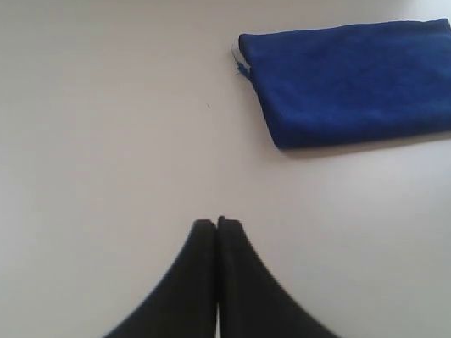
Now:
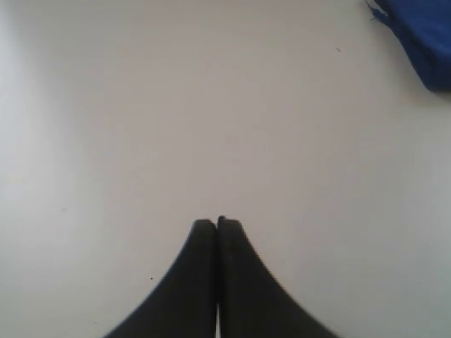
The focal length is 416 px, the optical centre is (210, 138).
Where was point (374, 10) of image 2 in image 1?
[239, 64]
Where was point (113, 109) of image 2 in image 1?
out of view
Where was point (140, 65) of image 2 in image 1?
[22, 127]
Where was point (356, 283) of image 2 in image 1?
hidden
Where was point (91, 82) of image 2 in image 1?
out of view
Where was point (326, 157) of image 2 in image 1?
[194, 221]
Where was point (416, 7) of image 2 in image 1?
[271, 65]
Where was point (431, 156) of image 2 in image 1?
[274, 213]
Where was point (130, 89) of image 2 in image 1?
[13, 156]
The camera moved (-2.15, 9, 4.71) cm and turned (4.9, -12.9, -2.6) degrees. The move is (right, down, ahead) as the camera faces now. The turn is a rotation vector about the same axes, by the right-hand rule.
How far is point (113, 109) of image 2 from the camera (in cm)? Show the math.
Match in image 1: out of view, so can't triangulate
Estimated depth ≈ 35.6 cm
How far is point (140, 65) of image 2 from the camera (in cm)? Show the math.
Match in image 1: (22, 127)
Lens distortion: small
With the camera's turn undone = (22, 127) rotated by (-4.9, 12.9, 2.6) degrees = (126, 156)
Shift in y = 156 - 65 = 91 px
Pixels from centre = 156 - 138 = 18 px
Depth = (focal length · move down - pixels from centre · move ahead) / shift = (416 · 9 - 18 · 4.71) / 91 = (3744 - 84.78) / 91 = 3659.22 / 91 = 40.2 cm
